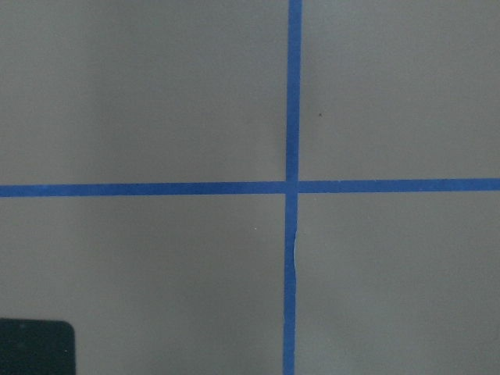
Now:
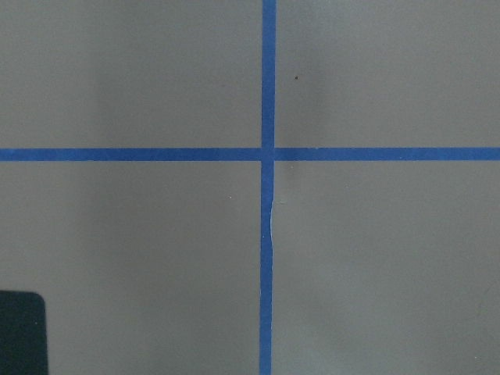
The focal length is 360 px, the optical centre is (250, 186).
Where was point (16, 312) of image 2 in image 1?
[47, 339]
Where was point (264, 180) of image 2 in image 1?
[288, 212]
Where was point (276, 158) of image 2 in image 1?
[300, 191]
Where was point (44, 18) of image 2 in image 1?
[76, 58]
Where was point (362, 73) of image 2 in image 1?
[384, 110]
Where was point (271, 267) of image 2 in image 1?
[295, 295]
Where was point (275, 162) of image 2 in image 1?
[299, 194]
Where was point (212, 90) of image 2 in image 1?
[238, 126]
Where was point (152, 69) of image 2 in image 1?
[181, 107]
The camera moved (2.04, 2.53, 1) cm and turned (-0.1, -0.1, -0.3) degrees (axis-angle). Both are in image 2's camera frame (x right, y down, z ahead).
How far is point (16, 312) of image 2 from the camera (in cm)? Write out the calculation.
Same point in image 1: (47, 339)
Lens distortion: small
Without the rotation = (47, 339) rotated by (0.1, 0.1, 0.3) degrees = (47, 337)
Disparity in x = 47 − 16 = 31 px
Pixels from centre = 47 − 250 = -203 px
Depth = (focal length × move right − pixels from centre × move ahead) / disparity = (360 × 2.04 − (-203) × 1) / 31 = (734.4 − (-203)) / 31 = 937.4 / 31 = 30.2 cm
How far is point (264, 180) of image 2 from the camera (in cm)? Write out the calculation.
Same point in image 1: (288, 212)
Lens distortion: small
Without the rotation = (288, 212) rotated by (0.1, 0.1, 0.3) degrees = (288, 212)
Disparity in y = 212 − 180 = 32 px
Pixels from centre = 212 − 186 = 26 px
Depth = (focal length × move down − pixels from centre × move ahead) / disparity = (360 × 2.53 − 26 × 1) / 32 = (910.8 − 26) / 32 = 884.8 / 32 = 27.6 cm
